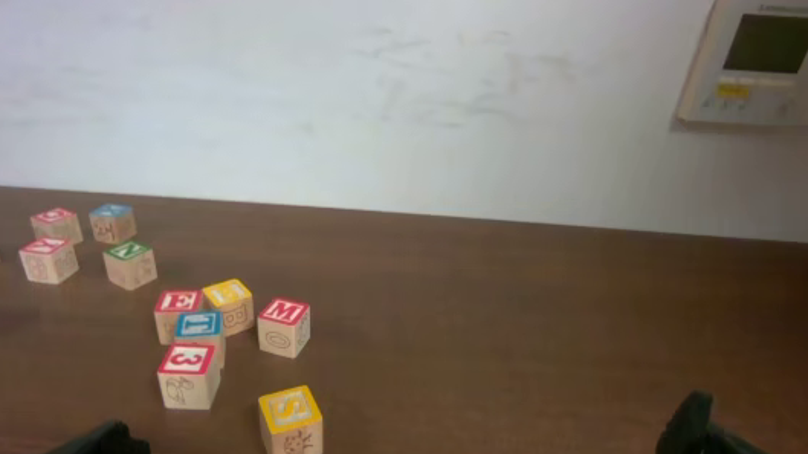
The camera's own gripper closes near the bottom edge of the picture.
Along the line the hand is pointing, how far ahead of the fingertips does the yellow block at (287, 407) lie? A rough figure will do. Roughly 16cm ahead of the tips.
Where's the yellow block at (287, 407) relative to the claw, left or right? The yellow block at (287, 407)? left.
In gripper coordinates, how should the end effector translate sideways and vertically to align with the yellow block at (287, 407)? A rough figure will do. It's 5cm to the left and 12cm down in the gripper's frame.
